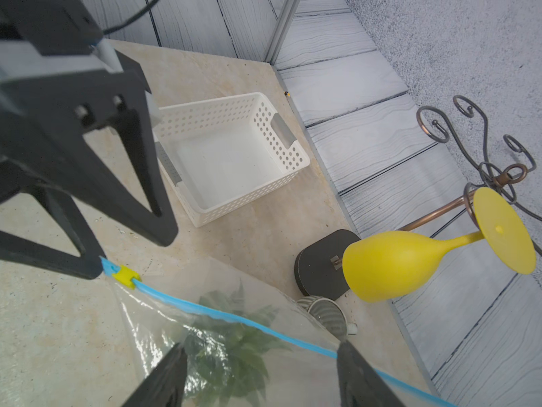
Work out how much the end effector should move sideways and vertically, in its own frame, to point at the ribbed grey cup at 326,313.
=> 4.1 in right, 8.7 in down.
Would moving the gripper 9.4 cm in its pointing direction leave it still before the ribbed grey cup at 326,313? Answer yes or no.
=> yes
